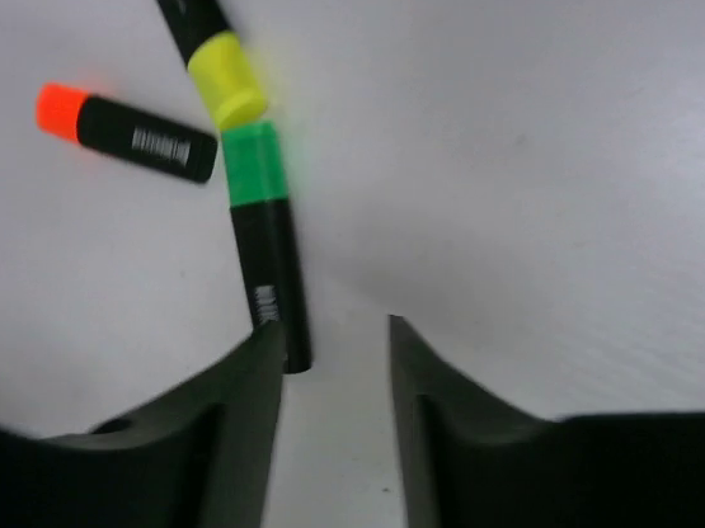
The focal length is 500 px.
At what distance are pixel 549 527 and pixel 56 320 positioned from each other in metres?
0.30

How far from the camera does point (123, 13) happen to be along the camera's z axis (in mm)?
242

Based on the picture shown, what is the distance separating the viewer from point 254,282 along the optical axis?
0.679ft

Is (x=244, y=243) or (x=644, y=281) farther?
(x=244, y=243)

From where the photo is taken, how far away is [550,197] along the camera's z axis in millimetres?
171

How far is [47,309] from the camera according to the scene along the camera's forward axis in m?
0.28

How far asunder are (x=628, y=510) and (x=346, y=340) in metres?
0.18

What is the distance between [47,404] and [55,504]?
0.980 feet

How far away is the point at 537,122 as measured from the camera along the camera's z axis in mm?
170

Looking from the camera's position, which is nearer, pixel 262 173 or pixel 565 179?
pixel 565 179

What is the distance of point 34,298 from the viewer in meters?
0.29

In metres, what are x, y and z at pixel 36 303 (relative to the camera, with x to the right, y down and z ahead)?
(-0.183, 0.023, 0.288)

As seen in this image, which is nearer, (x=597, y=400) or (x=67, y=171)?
(x=597, y=400)

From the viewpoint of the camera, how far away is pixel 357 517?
21.2 centimetres

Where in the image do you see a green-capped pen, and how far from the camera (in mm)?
(261, 241), 203 mm

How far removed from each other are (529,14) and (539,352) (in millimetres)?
116

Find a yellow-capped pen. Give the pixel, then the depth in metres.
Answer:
(206, 38), 0.205 metres

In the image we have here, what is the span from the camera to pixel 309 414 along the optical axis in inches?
8.57

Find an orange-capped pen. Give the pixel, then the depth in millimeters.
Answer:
(123, 133), 230 millimeters

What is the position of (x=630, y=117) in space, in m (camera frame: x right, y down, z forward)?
(0.089, -0.047, 0.159)
